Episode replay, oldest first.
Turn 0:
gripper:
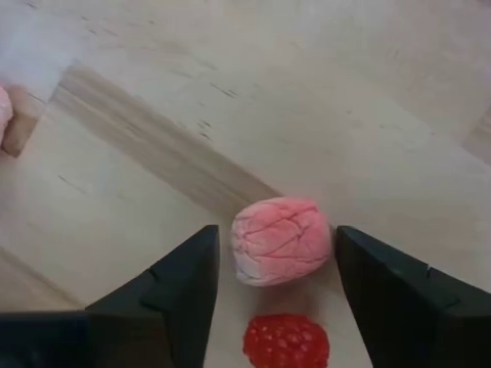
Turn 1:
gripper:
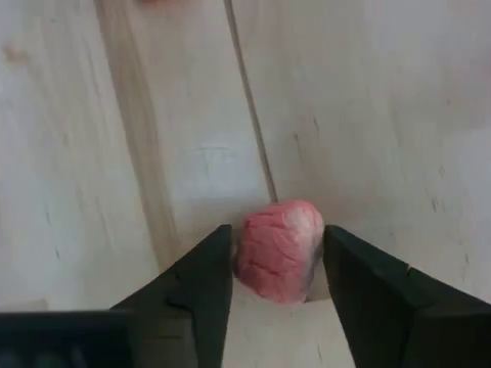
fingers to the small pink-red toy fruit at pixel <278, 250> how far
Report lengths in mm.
13 millimeters
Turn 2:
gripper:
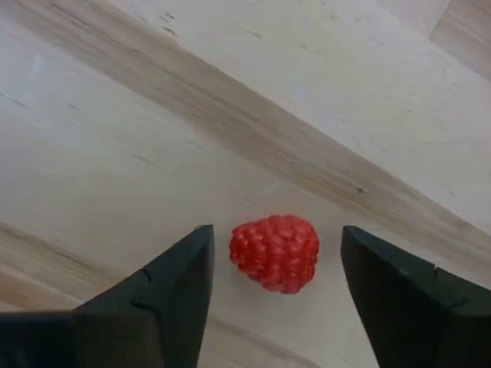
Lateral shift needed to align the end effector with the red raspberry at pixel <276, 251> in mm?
left by 4 millimeters
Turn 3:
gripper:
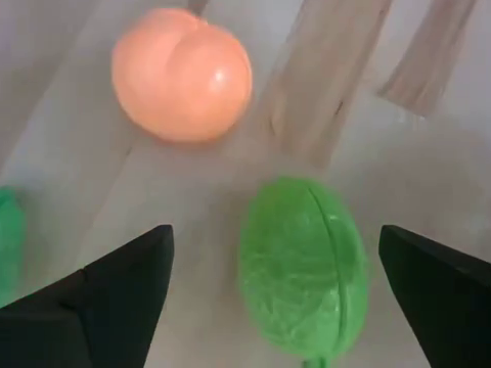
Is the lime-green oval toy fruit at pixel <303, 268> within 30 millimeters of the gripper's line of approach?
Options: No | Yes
Yes
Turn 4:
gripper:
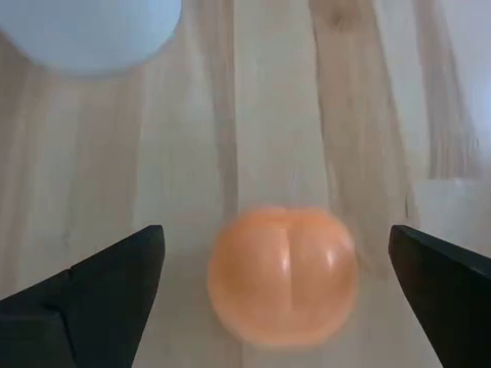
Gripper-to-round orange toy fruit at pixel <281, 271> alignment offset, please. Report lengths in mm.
left by 3 millimeters, down by 6 millimeters
